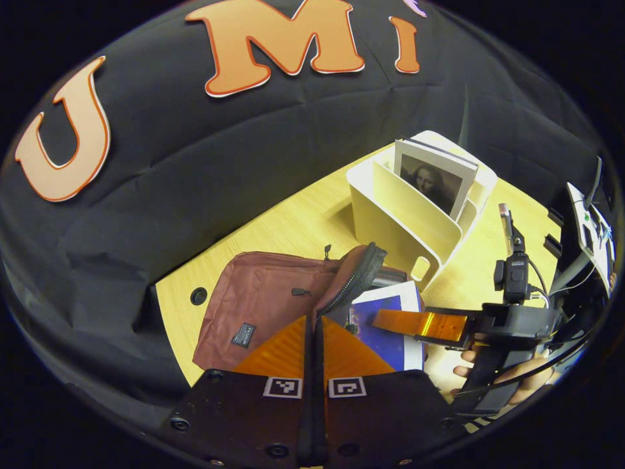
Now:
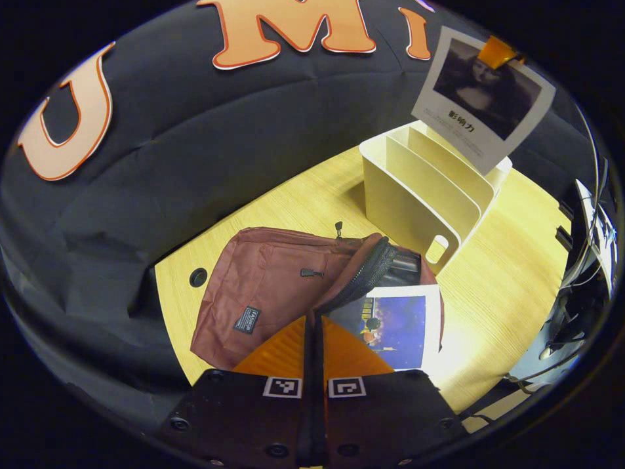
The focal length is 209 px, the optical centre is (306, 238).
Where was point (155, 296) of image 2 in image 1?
[157, 312]
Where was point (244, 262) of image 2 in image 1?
[241, 284]
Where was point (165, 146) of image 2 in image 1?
[163, 174]
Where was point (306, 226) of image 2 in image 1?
[299, 248]
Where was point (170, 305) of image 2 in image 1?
[173, 321]
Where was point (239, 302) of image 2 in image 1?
[236, 319]
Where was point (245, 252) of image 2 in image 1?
[242, 275]
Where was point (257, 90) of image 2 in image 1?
[248, 118]
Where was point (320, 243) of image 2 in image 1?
[310, 264]
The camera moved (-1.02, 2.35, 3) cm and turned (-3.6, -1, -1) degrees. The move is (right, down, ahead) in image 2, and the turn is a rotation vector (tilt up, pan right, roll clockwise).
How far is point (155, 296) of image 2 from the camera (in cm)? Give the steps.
In image 1: (157, 312)
Lens distortion: too large to triangulate
Depth by eye ≈ 45.9 cm
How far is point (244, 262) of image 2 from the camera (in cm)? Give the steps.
In image 1: (241, 284)
Lens distortion: too large to triangulate
Depth by eye ≈ 33.4 cm
